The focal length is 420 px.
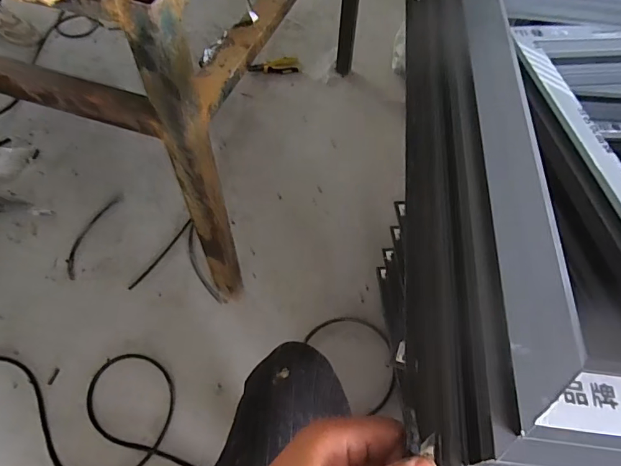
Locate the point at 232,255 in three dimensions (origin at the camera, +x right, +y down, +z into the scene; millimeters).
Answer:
(-160, 46, 875)

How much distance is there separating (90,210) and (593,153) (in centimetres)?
117.2

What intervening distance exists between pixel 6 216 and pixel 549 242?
130.6cm

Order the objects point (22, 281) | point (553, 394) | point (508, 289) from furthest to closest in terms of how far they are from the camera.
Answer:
point (22, 281) > point (508, 289) > point (553, 394)

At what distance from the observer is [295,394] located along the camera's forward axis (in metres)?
0.472

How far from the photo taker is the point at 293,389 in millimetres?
476

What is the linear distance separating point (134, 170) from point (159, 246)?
25.8cm

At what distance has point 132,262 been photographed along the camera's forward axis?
3.638ft

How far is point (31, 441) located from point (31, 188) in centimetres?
67.9

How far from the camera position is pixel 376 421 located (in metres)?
0.240

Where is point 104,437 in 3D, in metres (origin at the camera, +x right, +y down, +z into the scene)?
(-0.415, 0.412, 0.859)

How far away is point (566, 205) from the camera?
0.379m

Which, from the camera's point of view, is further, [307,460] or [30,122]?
[30,122]

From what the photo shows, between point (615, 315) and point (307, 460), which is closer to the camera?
point (307, 460)

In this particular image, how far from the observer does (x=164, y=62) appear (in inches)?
19.10

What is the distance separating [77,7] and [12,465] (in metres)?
0.844

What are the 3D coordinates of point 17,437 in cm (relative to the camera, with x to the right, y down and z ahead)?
(-58.4, 40.8, 85.7)

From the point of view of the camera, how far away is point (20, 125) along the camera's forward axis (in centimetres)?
133.1

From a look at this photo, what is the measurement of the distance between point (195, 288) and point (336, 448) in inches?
34.30

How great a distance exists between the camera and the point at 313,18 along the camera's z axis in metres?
1.656

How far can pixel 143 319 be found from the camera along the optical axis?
1.001m

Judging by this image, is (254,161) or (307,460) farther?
(254,161)

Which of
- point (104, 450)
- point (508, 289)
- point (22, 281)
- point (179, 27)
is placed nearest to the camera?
point (508, 289)
